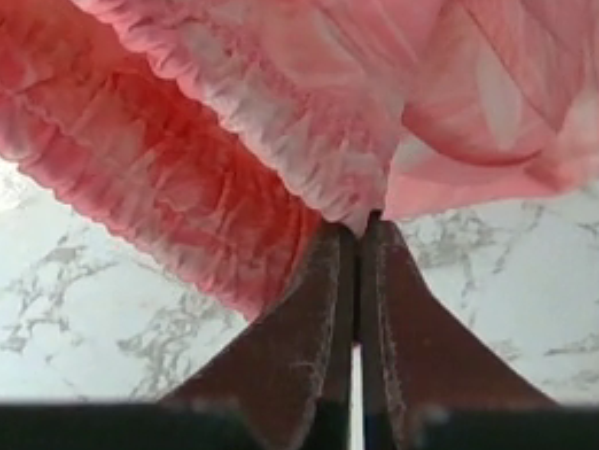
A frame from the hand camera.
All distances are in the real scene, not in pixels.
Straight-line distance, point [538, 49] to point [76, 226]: 5in.
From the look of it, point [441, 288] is 11in from the camera.
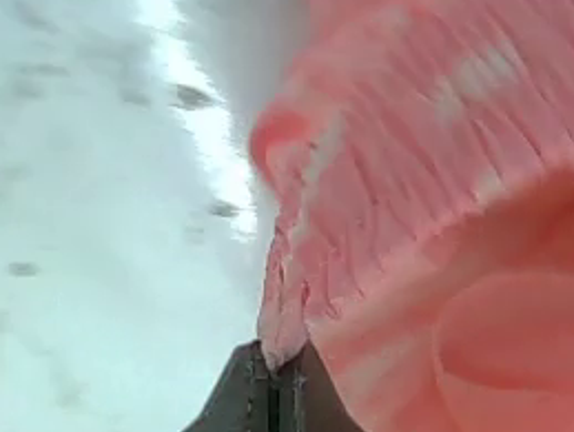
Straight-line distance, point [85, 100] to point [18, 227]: 2in.
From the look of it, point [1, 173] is 10in from the camera.
